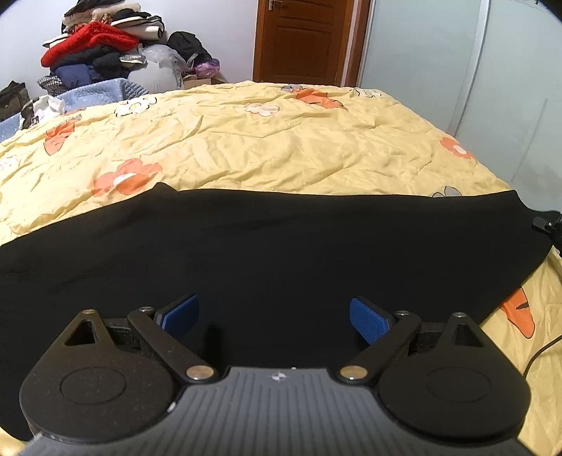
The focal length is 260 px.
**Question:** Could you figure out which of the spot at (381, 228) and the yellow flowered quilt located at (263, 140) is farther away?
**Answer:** the yellow flowered quilt located at (263, 140)

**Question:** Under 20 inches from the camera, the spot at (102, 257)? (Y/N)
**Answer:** Y

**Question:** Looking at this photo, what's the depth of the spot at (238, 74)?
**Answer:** ~2063 millimetres

